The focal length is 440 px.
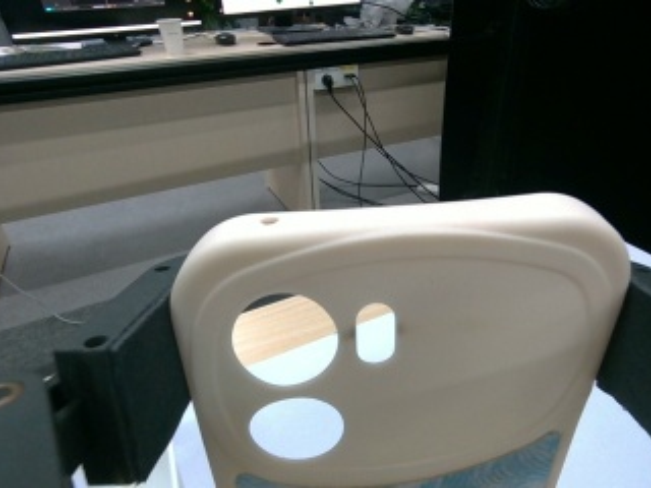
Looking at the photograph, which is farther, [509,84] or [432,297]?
[509,84]

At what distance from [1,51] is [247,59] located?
0.99m

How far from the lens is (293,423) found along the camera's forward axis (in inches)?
13.87

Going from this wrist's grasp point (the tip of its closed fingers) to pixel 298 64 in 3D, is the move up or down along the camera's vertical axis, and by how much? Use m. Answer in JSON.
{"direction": "up", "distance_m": 0.458}

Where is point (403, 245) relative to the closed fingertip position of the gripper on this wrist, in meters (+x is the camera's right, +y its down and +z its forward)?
(-0.005, -0.007, -0.040)

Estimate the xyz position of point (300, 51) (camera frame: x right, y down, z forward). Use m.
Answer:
(-0.064, -0.506, 1.167)

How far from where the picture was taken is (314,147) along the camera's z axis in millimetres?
1708

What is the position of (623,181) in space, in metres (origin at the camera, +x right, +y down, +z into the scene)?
(0.748, -0.156, 1.048)

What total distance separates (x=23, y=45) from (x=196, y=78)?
968 millimetres

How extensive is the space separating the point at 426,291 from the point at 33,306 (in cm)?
186.3

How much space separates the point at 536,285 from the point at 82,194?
165.6 cm

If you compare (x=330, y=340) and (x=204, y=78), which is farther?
(x=204, y=78)

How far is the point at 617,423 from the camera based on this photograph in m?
0.33

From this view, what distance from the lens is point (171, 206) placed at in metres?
2.21

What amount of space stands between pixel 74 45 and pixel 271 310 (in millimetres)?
1535

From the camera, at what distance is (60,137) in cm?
138.3

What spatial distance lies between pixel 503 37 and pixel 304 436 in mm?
1239

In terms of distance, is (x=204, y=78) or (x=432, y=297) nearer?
(x=432, y=297)

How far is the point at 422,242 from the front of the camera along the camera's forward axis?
0.07 m

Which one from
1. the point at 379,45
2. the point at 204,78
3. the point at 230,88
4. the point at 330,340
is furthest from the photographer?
the point at 230,88

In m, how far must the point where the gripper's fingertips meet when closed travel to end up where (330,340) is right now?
0.33

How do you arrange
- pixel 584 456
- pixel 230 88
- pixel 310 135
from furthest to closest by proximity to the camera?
1. pixel 310 135
2. pixel 230 88
3. pixel 584 456

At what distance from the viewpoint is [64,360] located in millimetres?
65

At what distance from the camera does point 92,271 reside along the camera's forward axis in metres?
1.77

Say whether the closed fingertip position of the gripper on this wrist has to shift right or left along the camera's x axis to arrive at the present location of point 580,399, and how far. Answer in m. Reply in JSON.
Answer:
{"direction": "right", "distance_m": 0.035}

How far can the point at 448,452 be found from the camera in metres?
0.09

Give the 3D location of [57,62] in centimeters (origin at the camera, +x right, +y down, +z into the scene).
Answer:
(-76.5, -52.4, 131.9)
